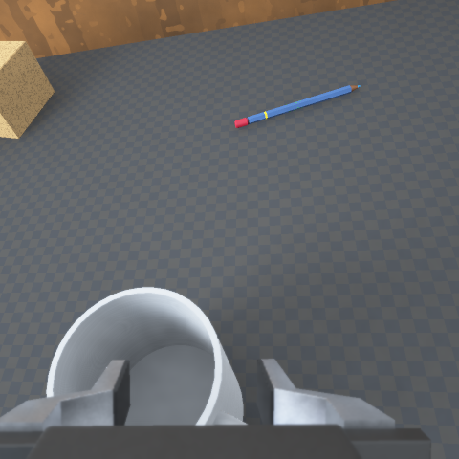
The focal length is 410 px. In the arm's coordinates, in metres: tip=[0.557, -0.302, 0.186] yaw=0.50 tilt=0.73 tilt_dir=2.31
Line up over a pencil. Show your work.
Pencil: pixel (295, 106)
Spot straight below the gripper: (231, 432)
Error right in the image ≈ 0.074 m
Error up in the image ≈ 0.265 m
Image right, in the arm's axes = (cos(yaw), sin(yaw)) = (cos(0.50), sin(0.50)) = (0.878, 0.479)
Image up, in the arm's axes = (-sin(yaw), cos(yaw)) = (-0.479, 0.878)
Move = error right * image right + error up * image up = 0.074 * (0.878, 0.479) + 0.265 * (-0.479, 0.878) = (-0.062, 0.268) m
Goal = tip + move = (0.557, -0.302) + (-0.062, 0.268) = (0.495, -0.034) m
Distance to move = sqrt((-0.062)^2 + 0.268^2) = 0.275 m
Lined up before moving (within 0.02 m)? 0.275 >= 0.02, so no
